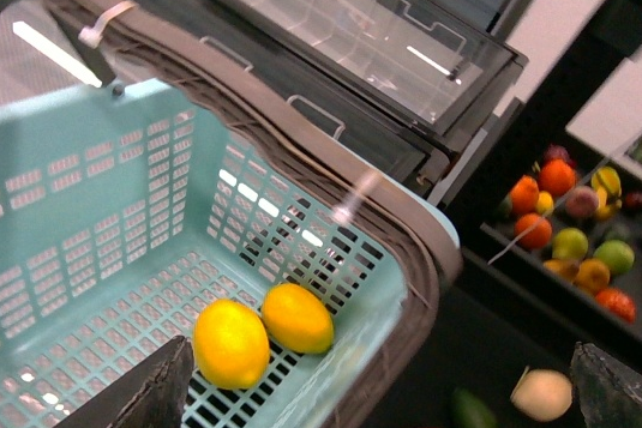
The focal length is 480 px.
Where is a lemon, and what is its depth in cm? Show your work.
Pixel: (229, 341)
Opposite edges: (231, 300), (231, 389)
Apparent size = 389 − 300 = 89 px
Actual size ≈ 8.1 cm
Depth = focal length × actual size / apparent size = 480 × 8.1 / 89 = 43.7 cm
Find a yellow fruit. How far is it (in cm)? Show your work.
Pixel: (297, 319)
Opposite edges: (276, 341), (318, 299)
Apparent size = √((318 − 276)² + (341 − 299)²) = 59 px
Actual size ≈ 5.8 cm
Depth = focal length × actual size / apparent size = 480 × 5.8 / 59 = 47.2 cm
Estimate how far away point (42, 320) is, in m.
0.412
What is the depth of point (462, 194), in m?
0.796
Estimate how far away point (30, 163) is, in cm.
32.0
